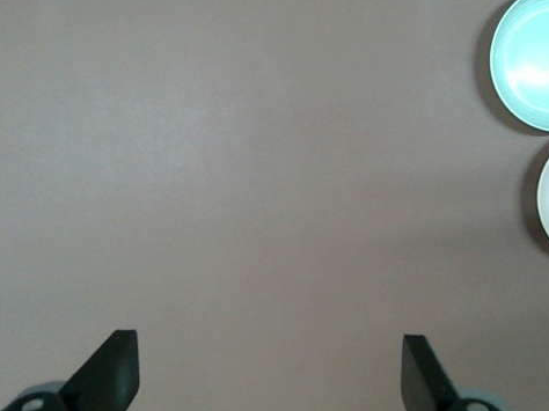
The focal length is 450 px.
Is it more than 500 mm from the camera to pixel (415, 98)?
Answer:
Yep
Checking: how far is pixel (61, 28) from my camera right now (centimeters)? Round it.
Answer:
63 cm, roughly.
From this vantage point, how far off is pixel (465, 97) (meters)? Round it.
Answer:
Around 0.60 m.
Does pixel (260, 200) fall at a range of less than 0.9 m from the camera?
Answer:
Yep
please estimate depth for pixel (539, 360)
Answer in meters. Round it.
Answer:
0.64 m.
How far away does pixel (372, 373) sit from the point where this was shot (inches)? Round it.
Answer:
Around 26 in.
